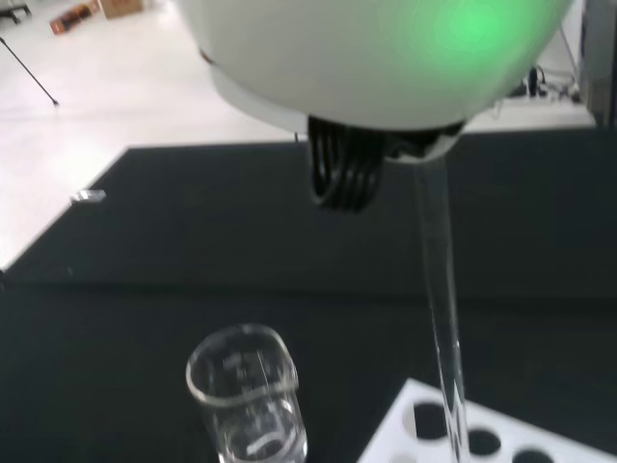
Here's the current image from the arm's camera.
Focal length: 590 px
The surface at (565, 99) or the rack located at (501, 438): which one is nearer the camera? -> rack located at (501, 438)
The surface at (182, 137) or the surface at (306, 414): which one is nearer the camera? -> surface at (306, 414)
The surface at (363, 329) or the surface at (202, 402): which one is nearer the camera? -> surface at (202, 402)
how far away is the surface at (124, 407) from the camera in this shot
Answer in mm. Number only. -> 504
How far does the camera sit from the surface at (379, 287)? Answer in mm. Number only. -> 575
